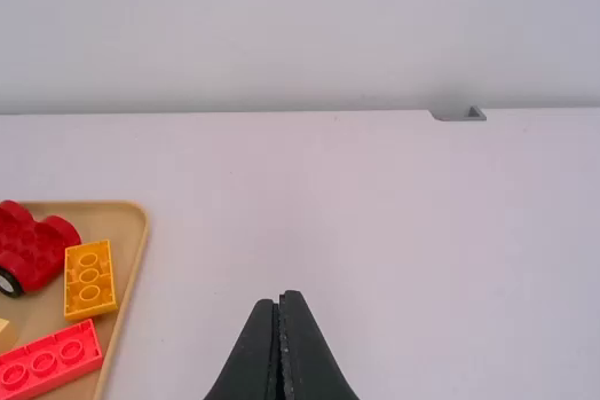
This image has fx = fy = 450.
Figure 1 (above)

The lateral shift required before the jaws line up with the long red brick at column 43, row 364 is 14 centimeters left.
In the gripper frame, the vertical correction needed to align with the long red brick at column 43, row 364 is 16 centimeters down.
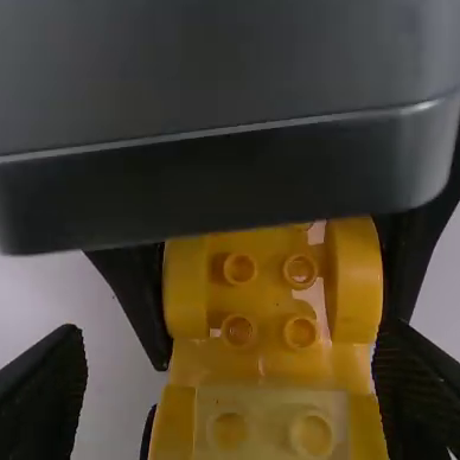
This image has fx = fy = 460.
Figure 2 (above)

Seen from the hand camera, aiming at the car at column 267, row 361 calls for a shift down.
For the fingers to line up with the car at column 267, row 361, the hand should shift 1 centimeter right.
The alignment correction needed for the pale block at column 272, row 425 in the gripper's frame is 1 centimeter right and 2 centimeters down.
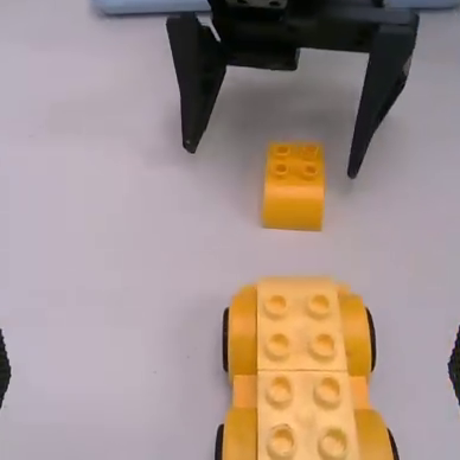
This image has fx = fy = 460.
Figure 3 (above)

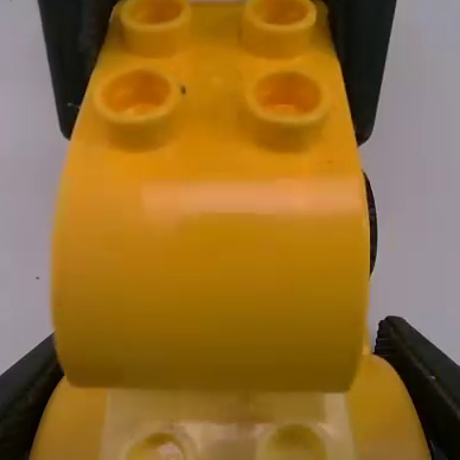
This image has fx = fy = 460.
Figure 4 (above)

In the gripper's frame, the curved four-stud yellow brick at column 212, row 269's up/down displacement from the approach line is 4 centimeters up.
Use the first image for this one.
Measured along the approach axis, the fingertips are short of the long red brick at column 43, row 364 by 12 centimeters.
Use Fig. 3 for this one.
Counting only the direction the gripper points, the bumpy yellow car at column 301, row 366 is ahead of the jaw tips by 5 centimeters.
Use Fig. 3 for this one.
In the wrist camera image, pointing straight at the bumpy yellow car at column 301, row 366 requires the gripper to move down.
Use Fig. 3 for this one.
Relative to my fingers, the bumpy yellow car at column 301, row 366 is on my right.
